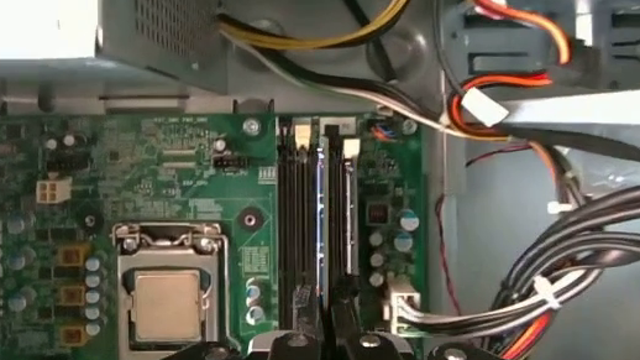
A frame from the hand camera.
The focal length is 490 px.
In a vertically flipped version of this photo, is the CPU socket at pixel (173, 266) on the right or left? left
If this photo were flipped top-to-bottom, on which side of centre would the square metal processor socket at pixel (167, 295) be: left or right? left
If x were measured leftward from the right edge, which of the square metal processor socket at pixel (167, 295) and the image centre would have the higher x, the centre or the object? the object
